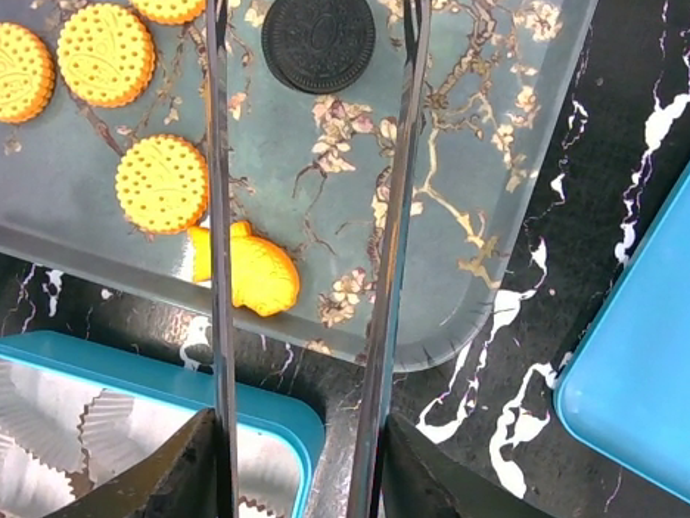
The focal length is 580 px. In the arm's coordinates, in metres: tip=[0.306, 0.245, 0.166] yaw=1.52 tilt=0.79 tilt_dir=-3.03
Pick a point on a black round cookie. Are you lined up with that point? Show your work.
Black round cookie: at (317, 27)
Going straight down, the gripper lands at: (350, 363)
Offset right in the picture ≈ -0.012 m
Offset up in the picture ≈ 0.150 m
Picture right, in the arm's axes = (cos(yaw), sin(yaw)) = (cos(1.52), sin(1.52)) = (0.051, 0.999)
Picture up, in the arm's axes = (-sin(yaw), cos(yaw)) = (-0.999, 0.051)
Move = offset right × picture right + offset up × picture up = -0.012 × (0.051, 0.999) + 0.150 × (-0.999, 0.051) = (-0.150, -0.004) m
Target = tip + move = (0.306, 0.245) + (-0.150, -0.004) = (0.156, 0.241) m
Length of the move = √((-0.150)² + (-0.004)²) = 0.150 m
Lined up (within 0.02 m)? 0.150 ≥ 0.02, so no
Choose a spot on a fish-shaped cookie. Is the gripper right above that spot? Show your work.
Fish-shaped cookie: at (264, 273)
Going straight down, the gripper lands at: (350, 363)
Offset right in the picture ≈ -0.040 m
Offset up in the picture ≈ 0.044 m
Picture right, in the arm's axes = (cos(yaw), sin(yaw)) = (cos(1.52), sin(1.52)) = (0.051, 0.999)
Picture up, in the arm's axes = (-sin(yaw), cos(yaw)) = (-0.999, 0.051)
Move = offset right × picture right + offset up × picture up = -0.040 × (0.051, 0.999) + 0.044 × (-0.999, 0.051) = (-0.046, -0.038) m
Target = tip + move = (0.306, 0.245) + (-0.046, -0.038) = (0.260, 0.207) m
Length of the move = √((-0.046)² + (-0.038)²) = 0.060 m
Lined up (within 0.02 m)? 0.060 ≥ 0.02, so no
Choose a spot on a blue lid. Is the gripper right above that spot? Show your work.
Blue lid: at (667, 384)
Going straight down, the gripper lands at: (350, 363)
Offset right in the picture ≈ 0.151 m
Offset up in the picture ≈ -0.011 m
Picture right, in the arm's axes = (cos(yaw), sin(yaw)) = (cos(1.52), sin(1.52)) = (0.051, 0.999)
Picture up, in the arm's axes = (-sin(yaw), cos(yaw)) = (-0.999, 0.051)
Move = offset right × picture right + offset up × picture up = 0.151 × (0.051, 0.999) + (-0.011) × (-0.999, 0.051) = (0.019, 0.150) m
Target = tip + move = (0.306, 0.245) + (0.019, 0.150) = (0.325, 0.395) m
Length of the move = √(0.019² + 0.150²) = 0.151 m
Lined up (within 0.02 m)? 0.151 ≥ 0.02, so no
